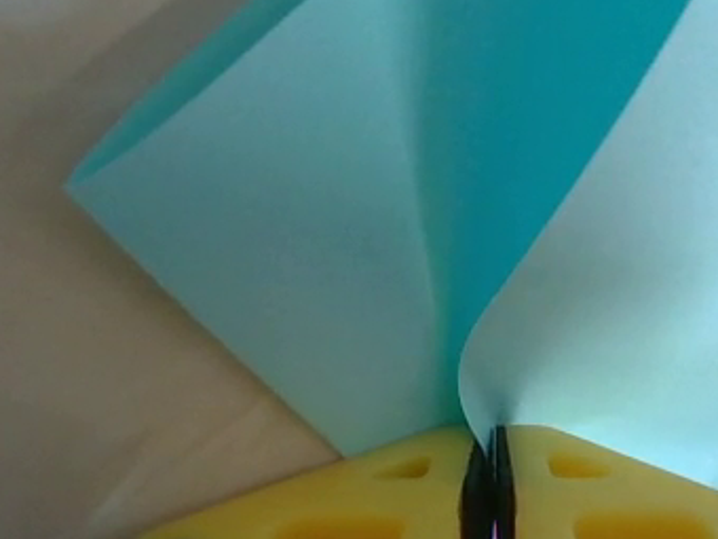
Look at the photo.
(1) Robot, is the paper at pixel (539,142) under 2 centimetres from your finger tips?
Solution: no
